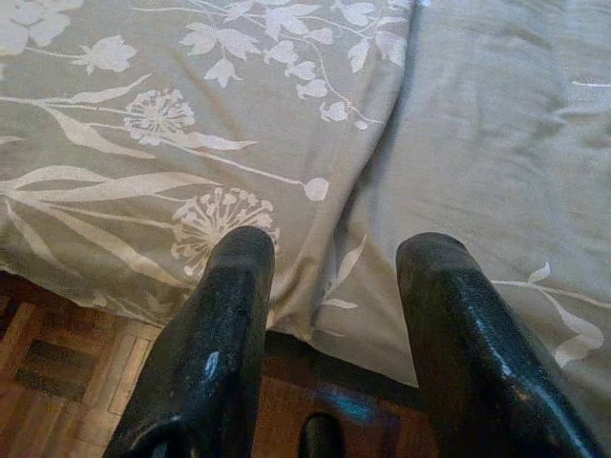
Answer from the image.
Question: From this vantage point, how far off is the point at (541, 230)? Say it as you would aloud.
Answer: Ten inches.

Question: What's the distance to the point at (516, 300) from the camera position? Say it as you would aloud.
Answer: Nine inches.

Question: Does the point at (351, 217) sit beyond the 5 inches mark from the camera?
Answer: Yes.

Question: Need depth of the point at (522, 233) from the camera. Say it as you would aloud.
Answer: Nine inches.

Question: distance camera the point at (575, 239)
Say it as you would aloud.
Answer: Nine inches.

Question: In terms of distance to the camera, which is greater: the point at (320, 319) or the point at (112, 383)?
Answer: The point at (112, 383).

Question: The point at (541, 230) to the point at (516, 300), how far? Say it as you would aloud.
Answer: Two inches.

